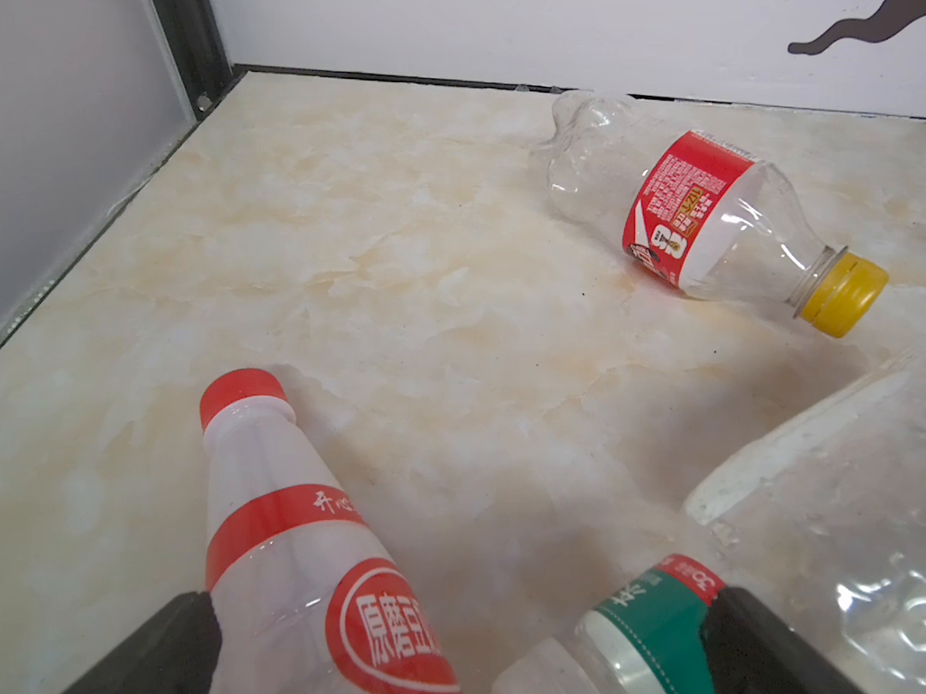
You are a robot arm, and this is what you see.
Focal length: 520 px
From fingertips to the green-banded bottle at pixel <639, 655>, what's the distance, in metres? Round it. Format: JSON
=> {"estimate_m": 0.05}
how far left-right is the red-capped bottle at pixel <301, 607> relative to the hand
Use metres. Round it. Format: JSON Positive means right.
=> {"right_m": -0.03}
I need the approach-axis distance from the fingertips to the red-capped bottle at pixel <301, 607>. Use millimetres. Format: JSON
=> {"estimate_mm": 15}
